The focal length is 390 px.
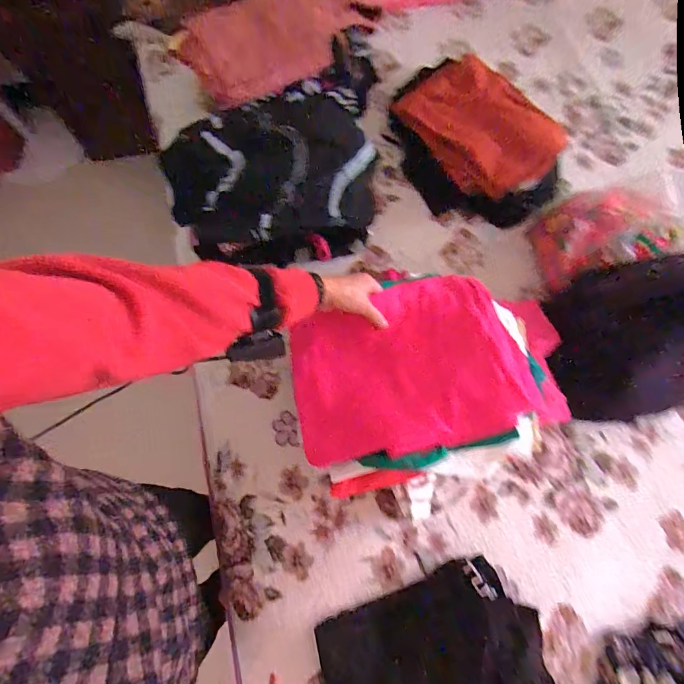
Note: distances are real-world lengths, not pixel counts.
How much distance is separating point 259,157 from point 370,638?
2.530ft

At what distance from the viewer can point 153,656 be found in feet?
0.89

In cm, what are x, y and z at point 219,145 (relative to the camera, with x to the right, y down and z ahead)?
(-20.7, -33.3, 65.8)

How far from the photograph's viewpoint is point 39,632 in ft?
0.63

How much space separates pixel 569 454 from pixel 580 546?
5.51 inches

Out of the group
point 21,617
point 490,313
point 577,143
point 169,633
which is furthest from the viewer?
point 577,143

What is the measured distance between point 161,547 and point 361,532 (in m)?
0.32

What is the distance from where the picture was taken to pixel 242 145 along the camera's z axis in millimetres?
650

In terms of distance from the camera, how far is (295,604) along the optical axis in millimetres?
584

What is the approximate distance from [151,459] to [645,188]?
1060 mm

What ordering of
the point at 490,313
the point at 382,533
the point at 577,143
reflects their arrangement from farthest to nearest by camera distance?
the point at 577,143
the point at 382,533
the point at 490,313

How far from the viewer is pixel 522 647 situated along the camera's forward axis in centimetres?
52.9

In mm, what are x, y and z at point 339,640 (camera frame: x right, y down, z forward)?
(-4, 437, 568)

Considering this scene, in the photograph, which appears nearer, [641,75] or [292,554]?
[292,554]

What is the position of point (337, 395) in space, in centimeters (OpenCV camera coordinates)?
(-0.6, 7.1, 51.6)

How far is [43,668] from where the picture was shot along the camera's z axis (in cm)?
19.5

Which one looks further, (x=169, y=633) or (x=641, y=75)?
(x=641, y=75)

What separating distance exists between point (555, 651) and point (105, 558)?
2.131ft

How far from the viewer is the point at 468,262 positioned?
2.527ft

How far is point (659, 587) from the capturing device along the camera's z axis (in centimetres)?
60.7

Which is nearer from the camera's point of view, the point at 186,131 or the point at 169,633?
the point at 169,633

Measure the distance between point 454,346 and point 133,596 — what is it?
0.44 meters

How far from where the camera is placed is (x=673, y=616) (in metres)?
0.58
